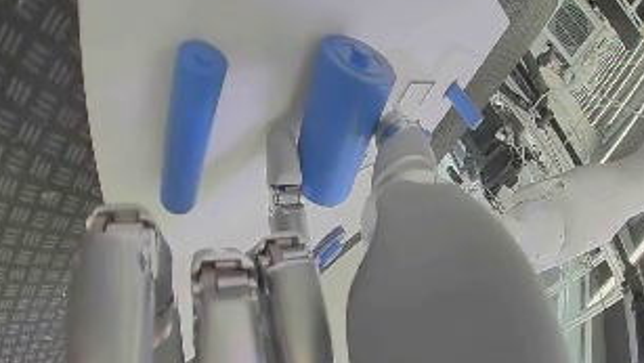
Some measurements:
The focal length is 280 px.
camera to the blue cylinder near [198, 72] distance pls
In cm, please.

Somewhere near 6.4 cm.

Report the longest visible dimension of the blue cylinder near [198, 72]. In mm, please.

48 mm.

